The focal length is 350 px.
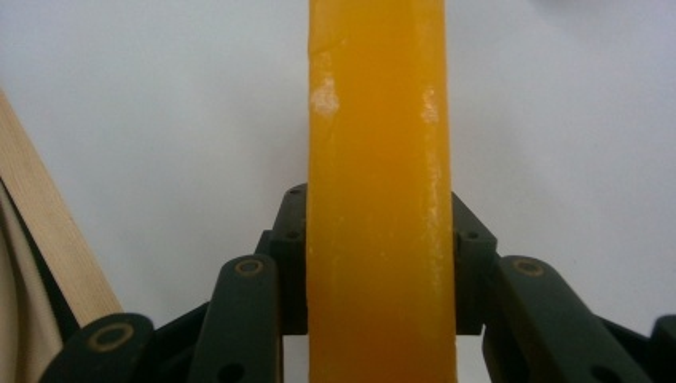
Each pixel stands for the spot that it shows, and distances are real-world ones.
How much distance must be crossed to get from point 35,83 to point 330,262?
189 millimetres

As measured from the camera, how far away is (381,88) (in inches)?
2.94

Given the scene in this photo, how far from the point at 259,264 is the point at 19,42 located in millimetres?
194

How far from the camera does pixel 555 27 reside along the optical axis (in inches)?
6.87

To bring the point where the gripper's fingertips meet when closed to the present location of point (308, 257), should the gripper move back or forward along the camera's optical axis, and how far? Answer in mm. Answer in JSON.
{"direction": "back", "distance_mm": 37}

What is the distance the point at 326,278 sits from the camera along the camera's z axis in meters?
0.073

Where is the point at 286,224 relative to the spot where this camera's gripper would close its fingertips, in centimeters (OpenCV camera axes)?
(-2.2, 0.2, -2.5)

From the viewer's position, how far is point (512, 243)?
161 mm

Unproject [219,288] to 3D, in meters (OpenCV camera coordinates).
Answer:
(-0.023, 0.018, 0.066)

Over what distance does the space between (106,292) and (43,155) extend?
73 millimetres

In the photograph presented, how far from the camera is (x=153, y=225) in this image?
0.533 ft

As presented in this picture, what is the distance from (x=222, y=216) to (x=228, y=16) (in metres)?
0.101

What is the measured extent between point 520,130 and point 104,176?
7.95 inches

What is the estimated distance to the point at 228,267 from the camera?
7.4cm

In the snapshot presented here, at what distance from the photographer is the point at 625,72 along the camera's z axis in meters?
0.171

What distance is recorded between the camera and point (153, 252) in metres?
0.161

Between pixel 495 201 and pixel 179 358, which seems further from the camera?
pixel 495 201

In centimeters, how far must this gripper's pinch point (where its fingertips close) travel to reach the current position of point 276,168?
6.8

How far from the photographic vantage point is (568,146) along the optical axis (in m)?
0.166

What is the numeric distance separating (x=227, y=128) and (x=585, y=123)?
17.5 centimetres

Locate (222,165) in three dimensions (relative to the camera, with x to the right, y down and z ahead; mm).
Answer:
(-55, -12, 166)

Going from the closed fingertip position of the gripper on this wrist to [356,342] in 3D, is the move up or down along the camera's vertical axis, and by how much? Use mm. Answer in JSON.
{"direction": "down", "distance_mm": 25}

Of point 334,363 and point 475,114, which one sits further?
point 475,114

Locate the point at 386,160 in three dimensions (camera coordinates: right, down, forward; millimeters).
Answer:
(10, -7, 74)

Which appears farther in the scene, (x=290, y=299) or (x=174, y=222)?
(x=174, y=222)
